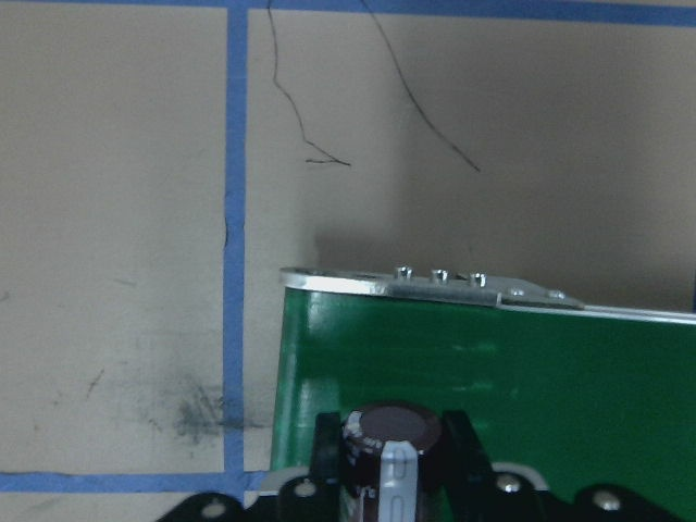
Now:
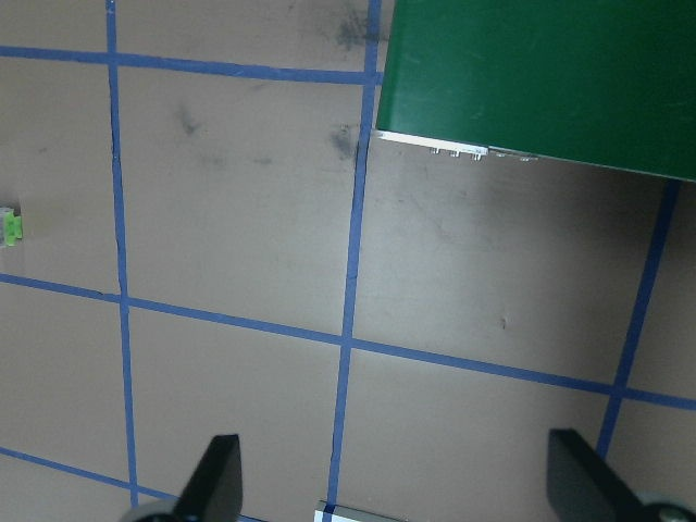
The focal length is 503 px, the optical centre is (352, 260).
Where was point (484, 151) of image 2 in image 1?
out of view
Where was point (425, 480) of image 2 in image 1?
out of view
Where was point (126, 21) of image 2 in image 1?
out of view
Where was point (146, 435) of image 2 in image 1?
out of view
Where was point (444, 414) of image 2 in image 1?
out of view
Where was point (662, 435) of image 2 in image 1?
out of view
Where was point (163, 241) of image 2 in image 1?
out of view
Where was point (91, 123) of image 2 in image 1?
out of view
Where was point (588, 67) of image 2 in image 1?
out of view
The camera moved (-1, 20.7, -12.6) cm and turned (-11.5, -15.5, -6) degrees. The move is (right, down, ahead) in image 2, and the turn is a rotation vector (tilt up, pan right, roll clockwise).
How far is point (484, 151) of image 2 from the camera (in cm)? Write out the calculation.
In image 1: out of view, so can't triangulate
Depth ≈ 34.0 cm
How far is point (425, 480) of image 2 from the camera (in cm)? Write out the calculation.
In image 1: out of view, so can't triangulate
Depth ≈ 50.2 cm
